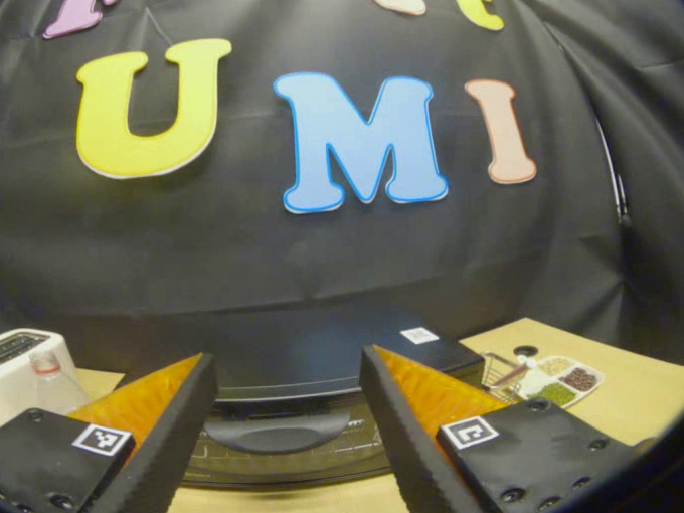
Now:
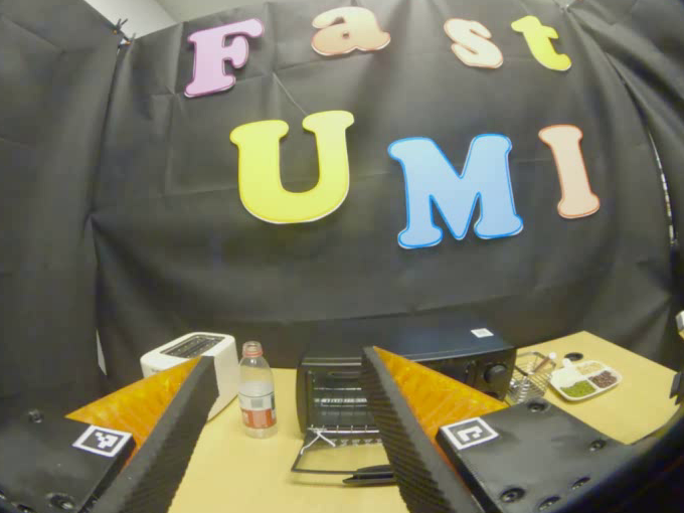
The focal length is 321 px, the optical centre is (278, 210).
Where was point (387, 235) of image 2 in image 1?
[270, 196]
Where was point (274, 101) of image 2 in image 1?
[139, 34]
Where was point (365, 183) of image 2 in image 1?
[241, 127]
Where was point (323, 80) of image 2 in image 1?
[203, 12]
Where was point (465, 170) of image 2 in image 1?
[373, 116]
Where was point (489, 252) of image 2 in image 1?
[405, 222]
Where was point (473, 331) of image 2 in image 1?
[404, 333]
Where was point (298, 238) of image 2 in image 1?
[154, 201]
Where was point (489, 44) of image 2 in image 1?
out of view
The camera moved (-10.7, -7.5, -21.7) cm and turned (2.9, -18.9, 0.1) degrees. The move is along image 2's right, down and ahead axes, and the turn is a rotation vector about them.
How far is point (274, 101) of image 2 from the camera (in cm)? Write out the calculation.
Match in image 1: (139, 34)
Lens distortion: too large to triangulate
Depth by eye ~ 94.2 cm
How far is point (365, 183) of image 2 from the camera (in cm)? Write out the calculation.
Match in image 1: (241, 127)
Lens distortion: too large to triangulate
Depth by eye ~ 83.5 cm
